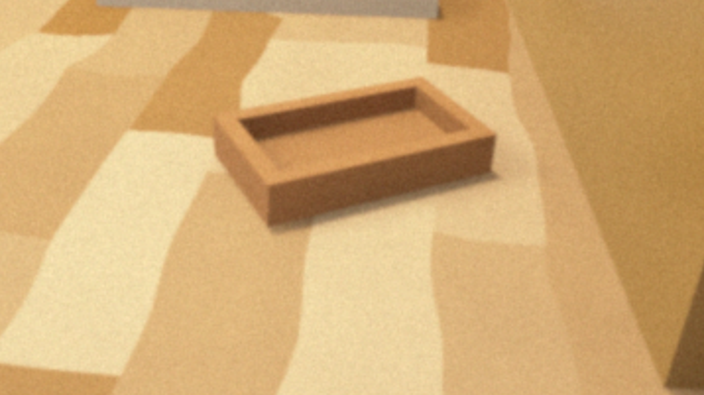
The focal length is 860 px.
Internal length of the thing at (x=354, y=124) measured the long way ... 9.0 centimetres
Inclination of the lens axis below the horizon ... 33 deg
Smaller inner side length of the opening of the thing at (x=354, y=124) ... 4.5 centimetres
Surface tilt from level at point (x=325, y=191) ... 90 deg
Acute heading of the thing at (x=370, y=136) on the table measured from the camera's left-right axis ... 27 deg
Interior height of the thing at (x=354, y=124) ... 1.2 centimetres
